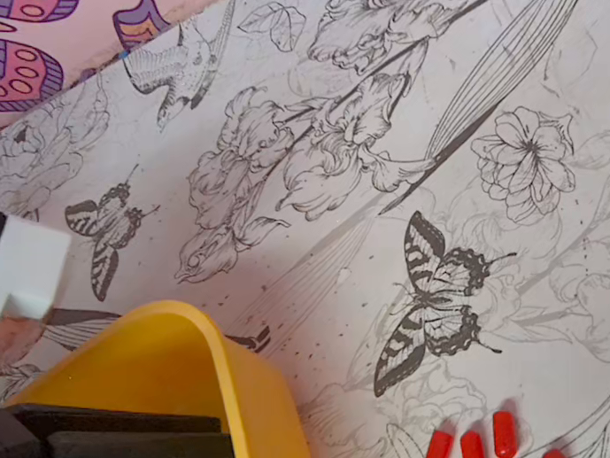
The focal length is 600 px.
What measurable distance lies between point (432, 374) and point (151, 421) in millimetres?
119

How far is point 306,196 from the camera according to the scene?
37.6 centimetres

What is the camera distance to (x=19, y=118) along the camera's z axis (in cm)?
66.3

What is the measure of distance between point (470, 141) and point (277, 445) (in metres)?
0.17

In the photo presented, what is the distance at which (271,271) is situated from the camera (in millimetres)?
368

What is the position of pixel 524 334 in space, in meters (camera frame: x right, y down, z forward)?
(0.099, 0.045, 0.256)

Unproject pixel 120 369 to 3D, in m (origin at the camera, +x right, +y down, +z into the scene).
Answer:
(-0.080, 0.063, 0.322)

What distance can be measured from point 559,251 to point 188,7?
0.41 m

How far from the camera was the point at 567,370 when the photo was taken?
237 mm

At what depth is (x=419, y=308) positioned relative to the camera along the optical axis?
29.7cm

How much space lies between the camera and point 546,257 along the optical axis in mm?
264

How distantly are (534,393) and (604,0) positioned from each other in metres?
0.20

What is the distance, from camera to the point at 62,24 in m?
0.58

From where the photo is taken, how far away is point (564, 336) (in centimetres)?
24.4

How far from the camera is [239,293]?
376 millimetres

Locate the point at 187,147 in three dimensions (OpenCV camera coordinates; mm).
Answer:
(-73, -52, 463)

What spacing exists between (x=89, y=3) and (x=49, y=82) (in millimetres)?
94
